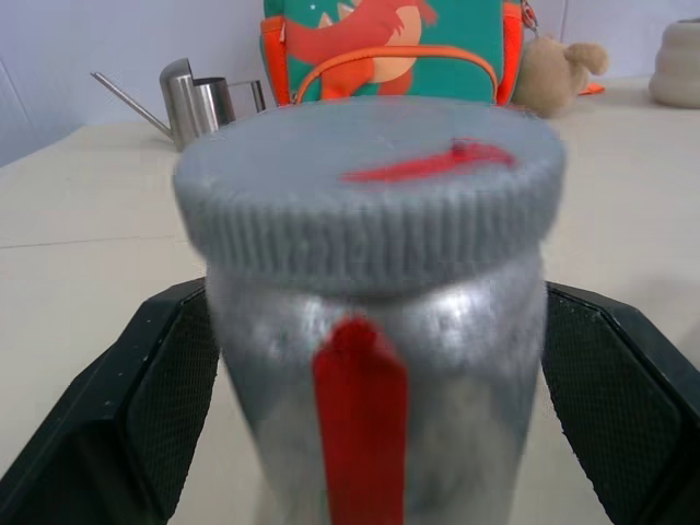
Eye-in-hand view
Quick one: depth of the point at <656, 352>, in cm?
I'd say 6.4cm.

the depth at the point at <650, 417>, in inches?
About 2.4in from the camera.

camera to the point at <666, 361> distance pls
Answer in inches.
Roughly 2.5in.

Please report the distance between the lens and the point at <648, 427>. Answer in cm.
Somewhere near 6.1cm.

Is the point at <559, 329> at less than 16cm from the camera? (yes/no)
Yes.

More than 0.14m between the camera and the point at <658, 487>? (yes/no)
No.

